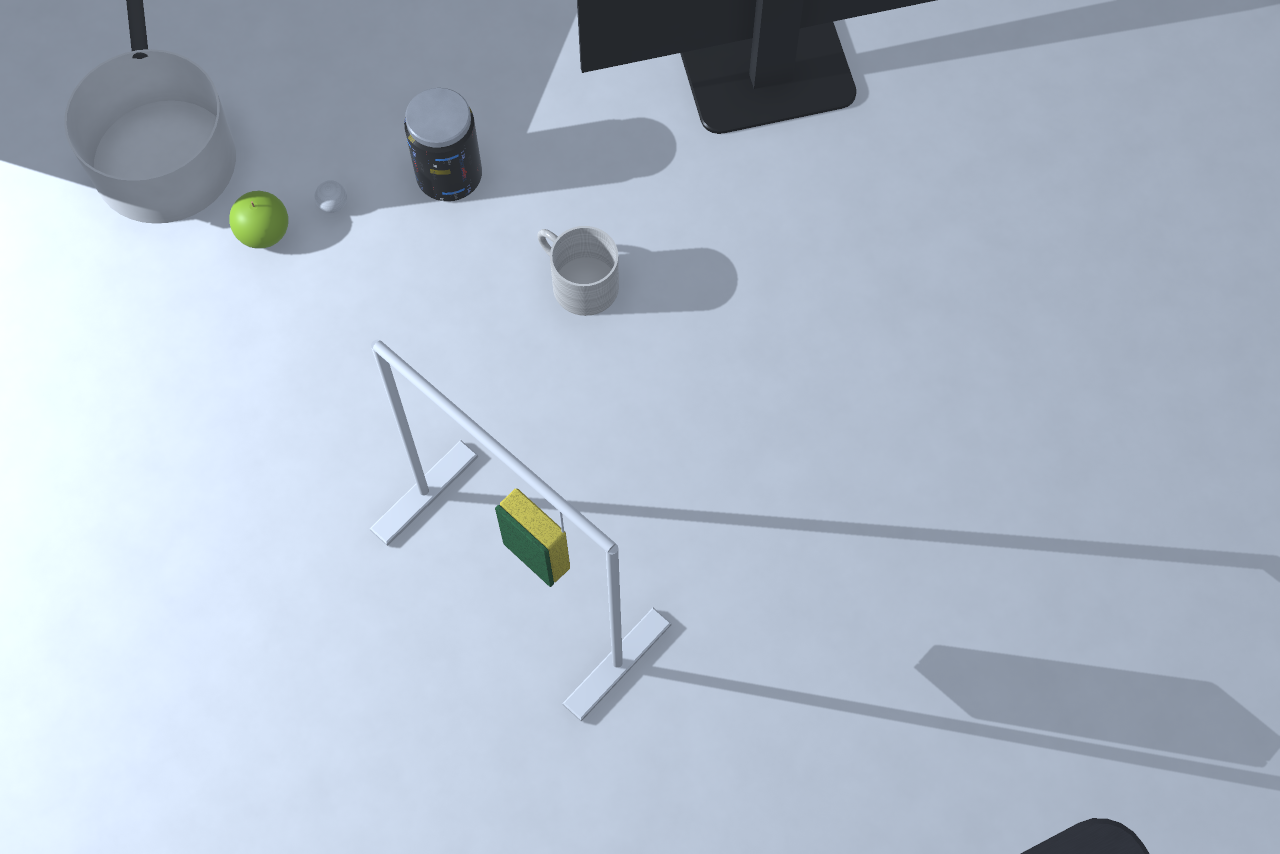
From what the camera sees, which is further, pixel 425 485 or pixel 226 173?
pixel 226 173

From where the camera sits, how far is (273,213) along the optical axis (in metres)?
2.269

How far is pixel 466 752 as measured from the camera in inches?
80.98

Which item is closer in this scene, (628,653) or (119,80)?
(628,653)

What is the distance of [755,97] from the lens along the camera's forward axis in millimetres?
2399

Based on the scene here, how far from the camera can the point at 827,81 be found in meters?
2.409

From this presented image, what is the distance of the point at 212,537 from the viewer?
2.162m

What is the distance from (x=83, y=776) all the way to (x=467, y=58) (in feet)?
3.547

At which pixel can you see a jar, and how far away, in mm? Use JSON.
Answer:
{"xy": [443, 144], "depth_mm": 2218}

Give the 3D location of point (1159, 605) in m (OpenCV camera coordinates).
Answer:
(0.631, 0.217, 2.126)

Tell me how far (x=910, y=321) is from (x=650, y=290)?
341 mm

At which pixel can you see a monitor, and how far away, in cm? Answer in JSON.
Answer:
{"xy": [734, 52], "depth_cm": 242.8}

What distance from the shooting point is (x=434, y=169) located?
2267 mm

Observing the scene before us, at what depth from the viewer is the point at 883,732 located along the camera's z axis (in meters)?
2.066

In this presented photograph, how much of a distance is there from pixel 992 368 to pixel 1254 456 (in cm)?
34.2

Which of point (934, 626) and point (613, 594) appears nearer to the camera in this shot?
point (613, 594)

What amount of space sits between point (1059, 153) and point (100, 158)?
4.262ft

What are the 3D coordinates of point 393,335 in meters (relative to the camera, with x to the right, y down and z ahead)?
(-0.319, -0.119, 2.269)

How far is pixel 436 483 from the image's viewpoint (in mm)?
2176
